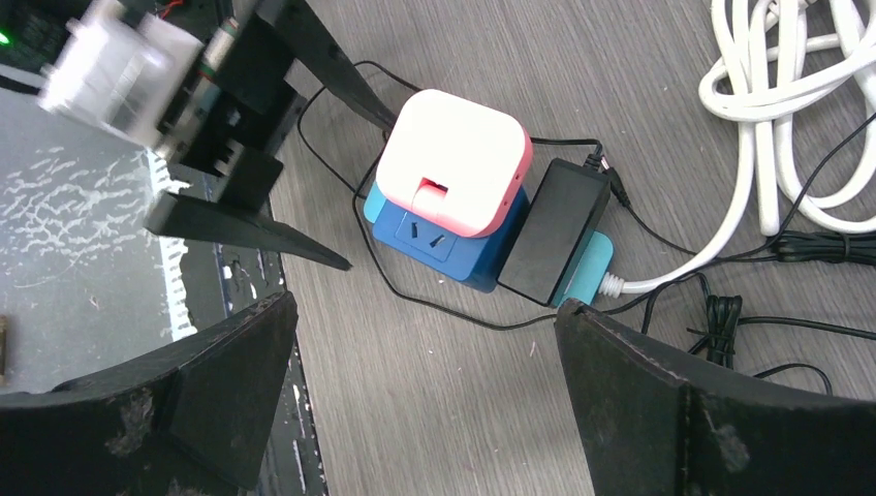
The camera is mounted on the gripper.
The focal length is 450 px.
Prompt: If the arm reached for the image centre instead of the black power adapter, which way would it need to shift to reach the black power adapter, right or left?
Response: right

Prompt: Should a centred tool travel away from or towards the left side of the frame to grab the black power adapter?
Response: away from

